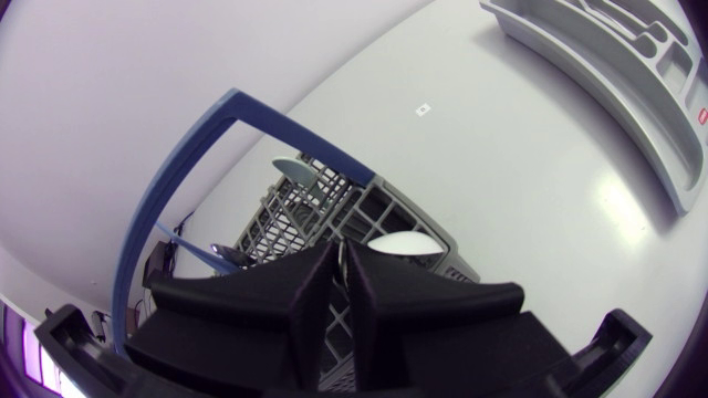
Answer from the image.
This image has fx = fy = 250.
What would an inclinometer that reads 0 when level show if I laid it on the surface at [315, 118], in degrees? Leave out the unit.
0

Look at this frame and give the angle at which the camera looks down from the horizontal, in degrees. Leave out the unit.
46

